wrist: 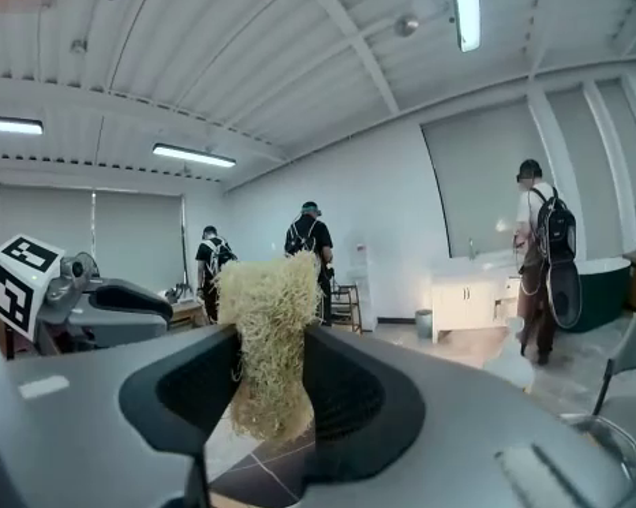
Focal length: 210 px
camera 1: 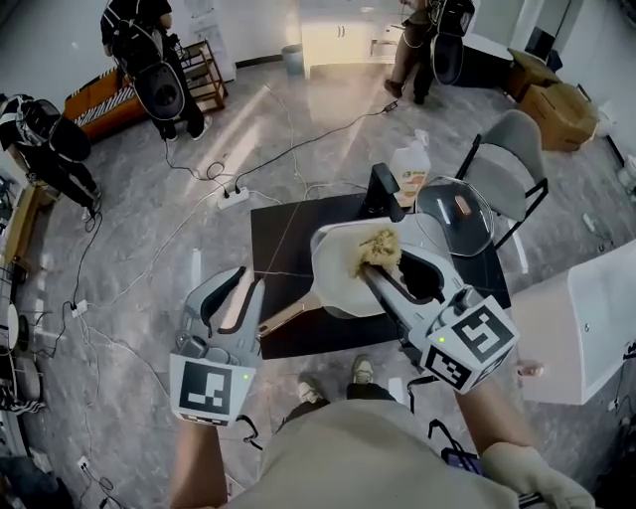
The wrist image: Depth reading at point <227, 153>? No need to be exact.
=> Somewhere near 9 ft.
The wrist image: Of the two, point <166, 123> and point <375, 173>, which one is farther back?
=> That's point <375, 173>.
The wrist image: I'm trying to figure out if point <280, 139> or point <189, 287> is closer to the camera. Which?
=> Point <280, 139> is in front.
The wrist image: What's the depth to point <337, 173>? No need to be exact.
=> Looks like 9 ft.
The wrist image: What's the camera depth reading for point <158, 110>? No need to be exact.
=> The camera is 5 ft from point <158, 110>.
